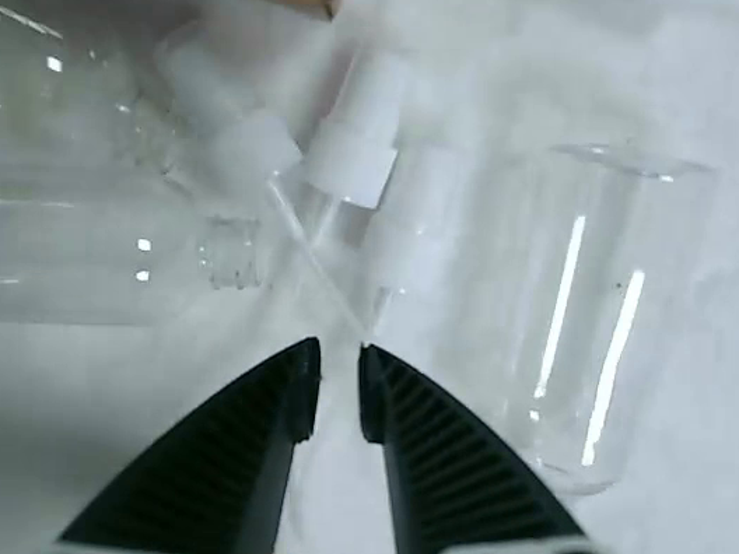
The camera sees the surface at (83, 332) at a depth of 19.7 cm.
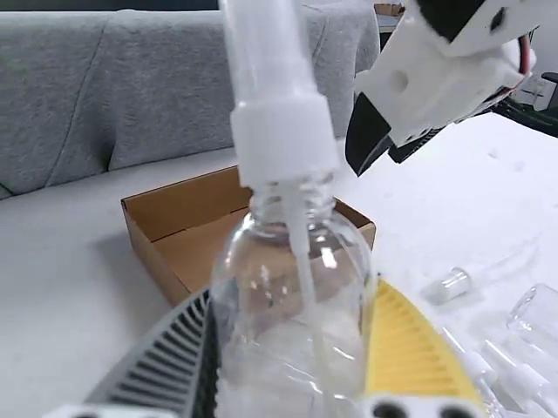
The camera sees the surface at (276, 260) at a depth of 12.8 cm.
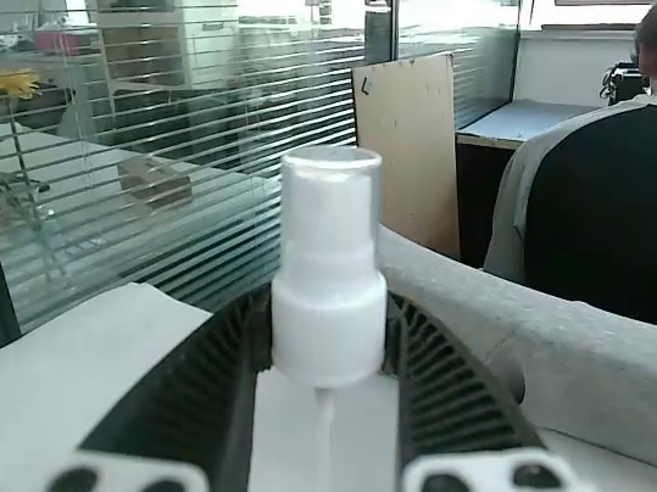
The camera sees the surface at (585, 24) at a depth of 197.0 cm.
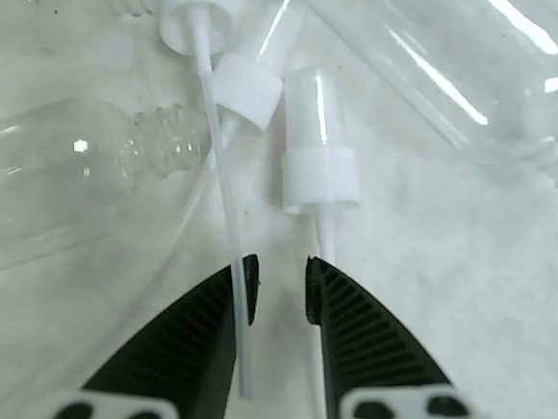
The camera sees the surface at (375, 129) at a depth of 13.1 cm.
